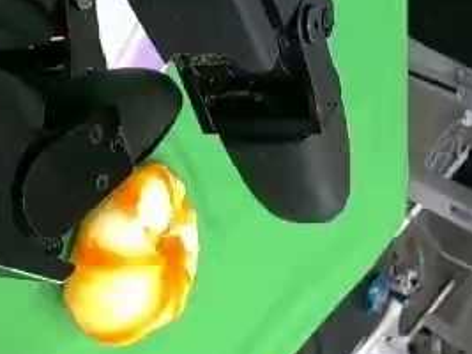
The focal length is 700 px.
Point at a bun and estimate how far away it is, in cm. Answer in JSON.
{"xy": [131, 255], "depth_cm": 38.3}
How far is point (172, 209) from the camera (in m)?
0.410
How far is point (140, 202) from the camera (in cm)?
38.9
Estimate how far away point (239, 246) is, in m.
0.535
